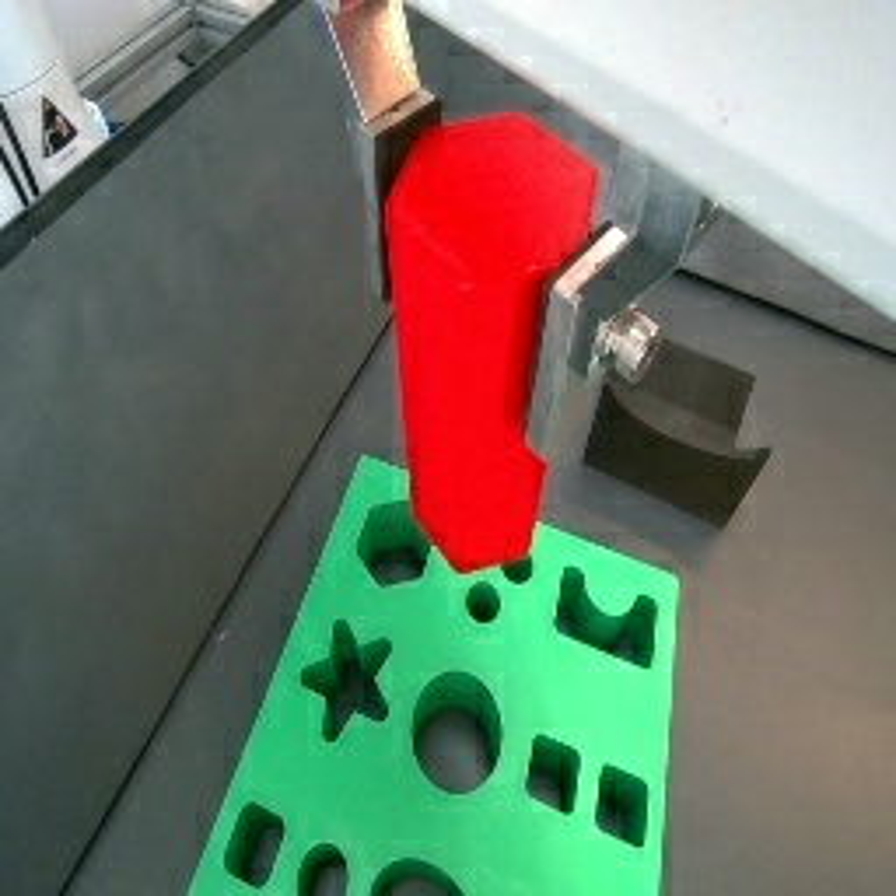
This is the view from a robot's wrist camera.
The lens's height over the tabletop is 37.5 centimeters.
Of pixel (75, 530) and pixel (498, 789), pixel (75, 530) is higher.
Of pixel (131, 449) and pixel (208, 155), pixel (208, 155) is higher.
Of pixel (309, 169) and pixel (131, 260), pixel (131, 260) is higher.
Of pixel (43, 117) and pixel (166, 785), pixel (43, 117) is higher.
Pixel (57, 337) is 13.3 centimeters above the tabletop.
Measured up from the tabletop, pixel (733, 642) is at 0.0 centimeters.
